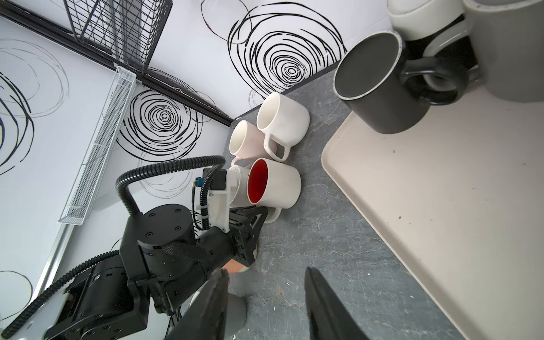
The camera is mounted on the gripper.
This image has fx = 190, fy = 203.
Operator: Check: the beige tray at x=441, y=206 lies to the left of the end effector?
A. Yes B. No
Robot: B. No
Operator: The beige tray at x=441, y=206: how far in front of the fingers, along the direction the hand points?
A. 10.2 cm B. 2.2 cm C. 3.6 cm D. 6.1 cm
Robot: A. 10.2 cm
